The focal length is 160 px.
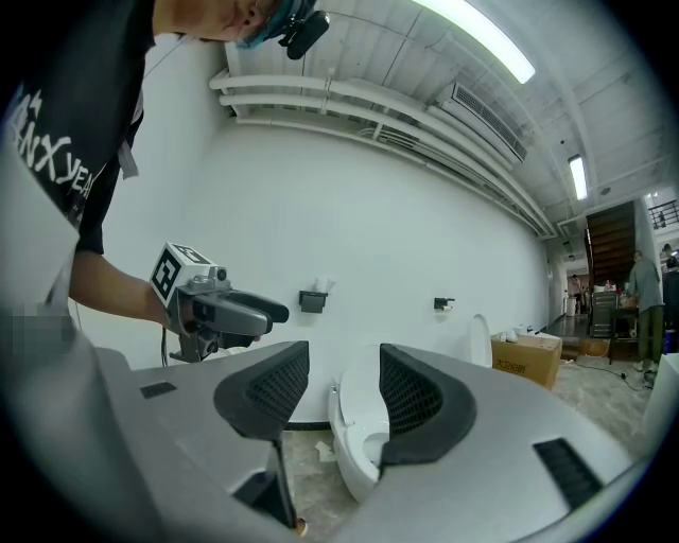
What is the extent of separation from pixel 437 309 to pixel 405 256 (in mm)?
592

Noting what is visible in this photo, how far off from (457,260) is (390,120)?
5.028ft

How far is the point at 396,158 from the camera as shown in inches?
59.67

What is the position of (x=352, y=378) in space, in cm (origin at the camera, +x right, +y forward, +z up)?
(5.2, 77.6, -63.2)

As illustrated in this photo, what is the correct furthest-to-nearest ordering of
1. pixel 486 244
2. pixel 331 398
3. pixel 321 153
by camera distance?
pixel 486 244 → pixel 321 153 → pixel 331 398

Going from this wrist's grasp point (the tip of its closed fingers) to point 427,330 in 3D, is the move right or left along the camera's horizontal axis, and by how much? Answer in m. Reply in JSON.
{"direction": "right", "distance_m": 0.753}

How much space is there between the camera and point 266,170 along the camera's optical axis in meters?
1.158

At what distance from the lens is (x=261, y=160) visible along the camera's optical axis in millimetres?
1162

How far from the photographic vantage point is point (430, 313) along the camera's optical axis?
4.279 ft

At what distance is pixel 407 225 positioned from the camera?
1392 millimetres

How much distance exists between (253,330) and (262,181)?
1356 mm

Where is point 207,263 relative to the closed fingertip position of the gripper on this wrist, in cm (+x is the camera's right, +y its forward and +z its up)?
(-20.6, 9.9, 5.5)

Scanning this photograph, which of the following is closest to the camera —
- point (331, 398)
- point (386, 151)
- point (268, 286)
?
point (331, 398)

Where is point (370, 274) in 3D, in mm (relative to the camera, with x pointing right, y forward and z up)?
(213, 1222, -75)

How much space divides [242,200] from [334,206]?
0.737 metres

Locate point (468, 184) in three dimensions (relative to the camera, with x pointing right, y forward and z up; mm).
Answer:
(1644, 1649, 1061)

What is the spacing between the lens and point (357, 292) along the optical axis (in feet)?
3.846

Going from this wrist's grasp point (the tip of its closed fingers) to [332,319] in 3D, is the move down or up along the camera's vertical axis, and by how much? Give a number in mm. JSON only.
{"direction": "down", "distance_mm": 340}

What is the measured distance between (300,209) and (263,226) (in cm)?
30.9

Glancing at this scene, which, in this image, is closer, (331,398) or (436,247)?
(331,398)

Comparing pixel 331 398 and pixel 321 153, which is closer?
pixel 331 398

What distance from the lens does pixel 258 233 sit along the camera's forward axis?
1.069m

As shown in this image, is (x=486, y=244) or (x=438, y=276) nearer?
(x=438, y=276)

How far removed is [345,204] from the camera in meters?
1.270

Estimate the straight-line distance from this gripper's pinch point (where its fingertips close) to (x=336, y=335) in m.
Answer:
1.077

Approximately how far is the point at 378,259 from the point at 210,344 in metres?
1.193

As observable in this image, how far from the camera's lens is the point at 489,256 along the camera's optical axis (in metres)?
1.687
